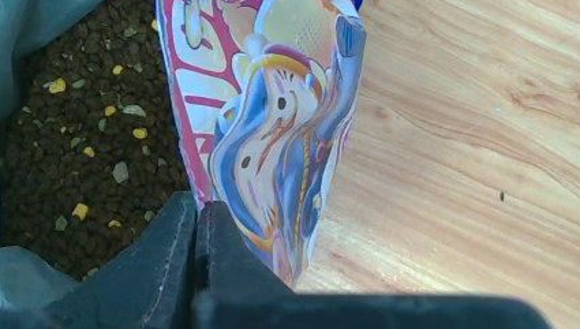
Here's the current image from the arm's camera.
Find the depth of the point at 567,268. (in inches)

~17.7 inches

Depth of the point at 389,205 from the viewer, in inches?

~17.6 inches

Quick one: depth of the point at 508,47, in inches?

~17.3 inches

Tell me whether the point at 216,270 is closer to the camera than the point at 437,78. True or false?

True

Give me the range from the camera to the point at 422,260. (in inches)

~17.7 inches

